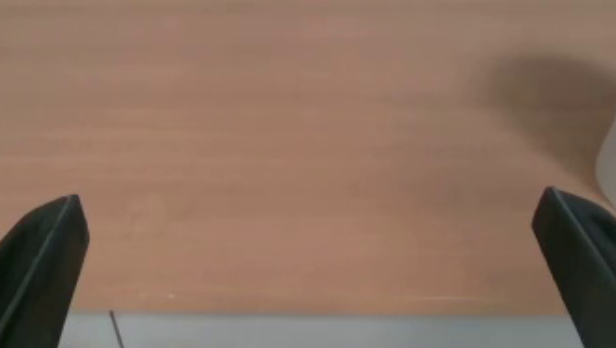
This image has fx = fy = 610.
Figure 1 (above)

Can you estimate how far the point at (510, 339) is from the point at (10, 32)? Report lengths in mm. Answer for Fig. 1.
644

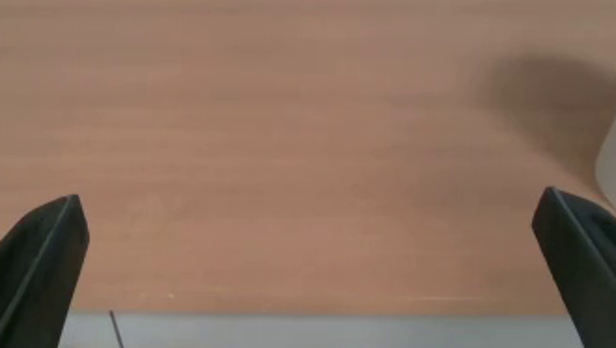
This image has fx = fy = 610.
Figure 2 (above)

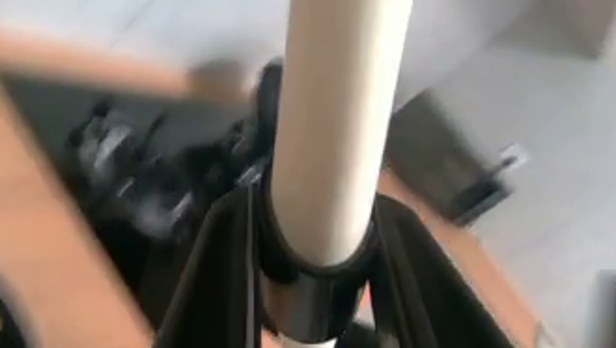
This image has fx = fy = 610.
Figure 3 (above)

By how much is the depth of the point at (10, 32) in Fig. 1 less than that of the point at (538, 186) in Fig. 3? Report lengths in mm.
994

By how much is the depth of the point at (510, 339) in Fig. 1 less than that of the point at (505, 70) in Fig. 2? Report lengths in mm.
244

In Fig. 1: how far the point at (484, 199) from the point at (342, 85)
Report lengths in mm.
208

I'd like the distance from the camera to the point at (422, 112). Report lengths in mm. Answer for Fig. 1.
604

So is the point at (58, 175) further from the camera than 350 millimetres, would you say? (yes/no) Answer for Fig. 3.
yes

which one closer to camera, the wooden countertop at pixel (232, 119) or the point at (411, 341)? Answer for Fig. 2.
point at (411, 341)

